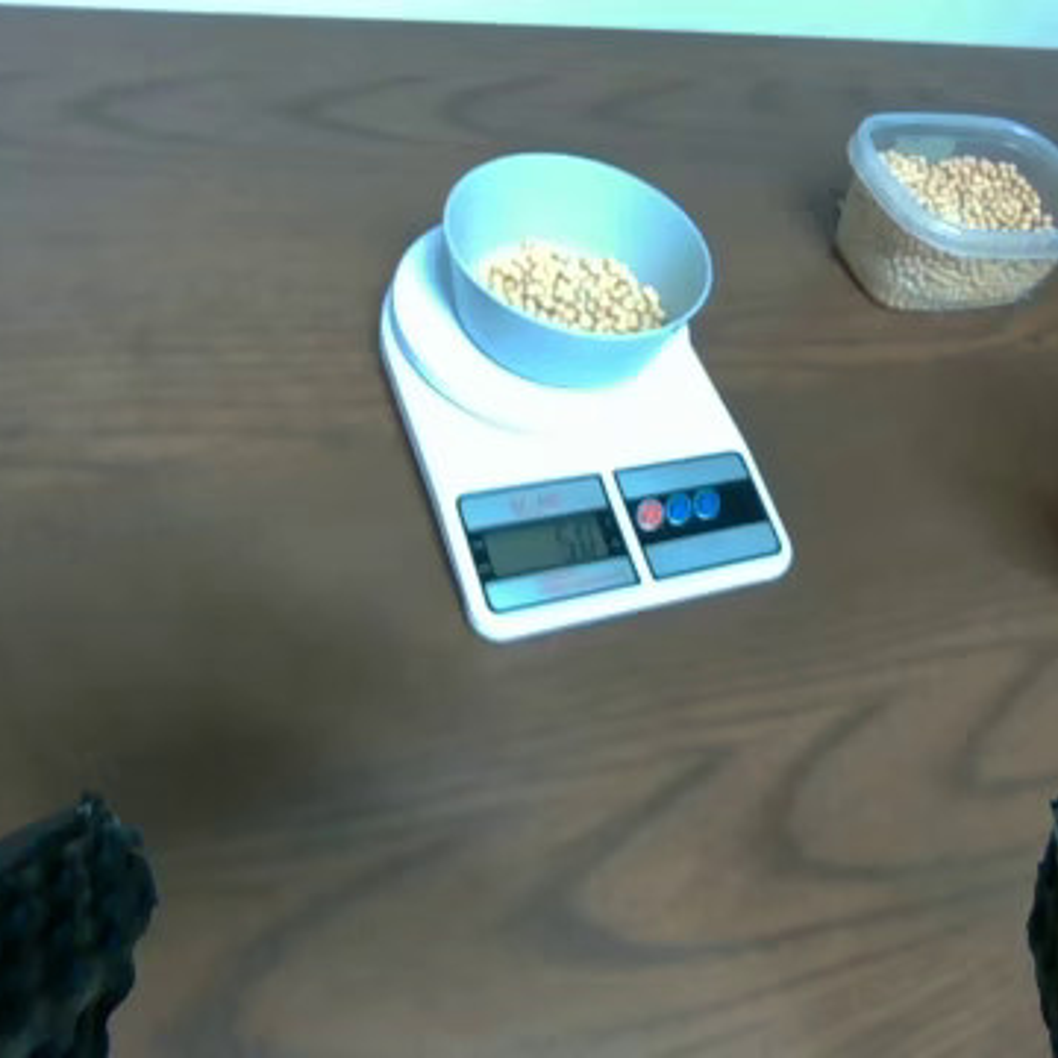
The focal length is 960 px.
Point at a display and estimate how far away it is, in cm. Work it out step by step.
Pixel: (542, 545)
Edges: (489, 555), (605, 533)
Apparent span = √((605 − 489)² + (555 − 533)²) = 118 px
Physical span ≈ 5.1 cm
Depth = focal length × physical span / apparent span = 960 × 5.1 / 118 = 41.5 cm
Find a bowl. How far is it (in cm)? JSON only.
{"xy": [562, 201], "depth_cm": 45.0}
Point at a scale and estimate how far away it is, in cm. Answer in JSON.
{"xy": [606, 515], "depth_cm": 41.3}
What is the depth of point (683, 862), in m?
0.354
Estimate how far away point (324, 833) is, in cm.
32.8
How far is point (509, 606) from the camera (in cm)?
37.9
